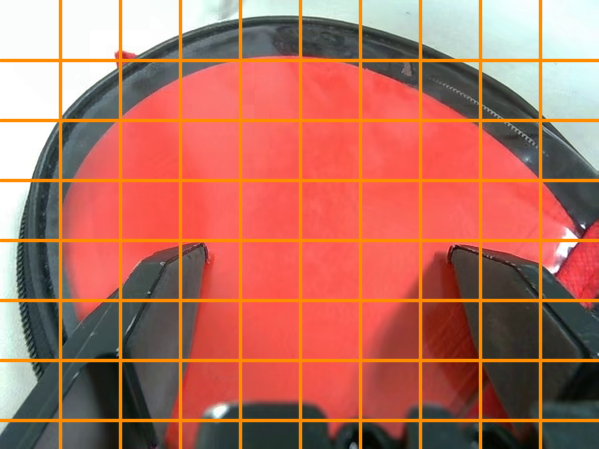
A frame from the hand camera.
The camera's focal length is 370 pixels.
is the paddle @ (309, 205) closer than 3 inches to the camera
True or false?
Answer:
false
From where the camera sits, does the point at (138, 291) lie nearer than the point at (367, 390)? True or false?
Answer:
true
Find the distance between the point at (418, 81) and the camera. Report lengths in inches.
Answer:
The camera is 6.3 inches from the point at (418, 81).
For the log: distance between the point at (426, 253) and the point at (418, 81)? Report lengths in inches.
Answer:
About 3.4 inches.
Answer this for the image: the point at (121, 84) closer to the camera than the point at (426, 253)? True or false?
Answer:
false
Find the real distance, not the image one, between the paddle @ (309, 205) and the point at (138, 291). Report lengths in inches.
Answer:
Straight line: 2.5 inches.
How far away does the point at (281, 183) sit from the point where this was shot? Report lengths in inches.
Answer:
I'd estimate 4.8 inches.
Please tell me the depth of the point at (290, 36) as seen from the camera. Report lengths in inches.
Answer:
Estimated at 6.4 inches.
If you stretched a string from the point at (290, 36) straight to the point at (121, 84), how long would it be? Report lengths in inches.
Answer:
I'd say 2.9 inches.
